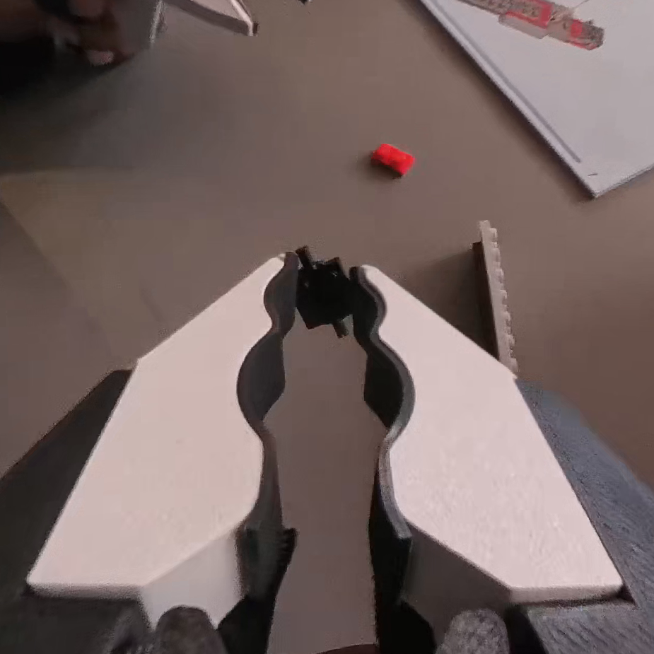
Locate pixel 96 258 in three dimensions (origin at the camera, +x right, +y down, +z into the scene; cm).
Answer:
(-10.5, -3.2, 26.1)

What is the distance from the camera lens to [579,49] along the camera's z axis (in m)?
0.231

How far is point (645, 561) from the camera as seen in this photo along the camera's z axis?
68 millimetres

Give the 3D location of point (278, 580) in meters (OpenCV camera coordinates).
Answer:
(-0.015, 0.082, 0.186)

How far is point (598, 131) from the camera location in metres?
0.215

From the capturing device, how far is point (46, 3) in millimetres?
235

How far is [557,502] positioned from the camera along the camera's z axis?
75 mm

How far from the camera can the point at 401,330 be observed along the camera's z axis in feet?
0.351

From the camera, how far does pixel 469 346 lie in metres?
0.103

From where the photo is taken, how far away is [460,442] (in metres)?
0.083

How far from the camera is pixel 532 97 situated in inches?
9.00

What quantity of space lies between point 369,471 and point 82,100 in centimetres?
25.2

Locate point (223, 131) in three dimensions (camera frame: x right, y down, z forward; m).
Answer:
(-0.048, -0.093, 0.269)
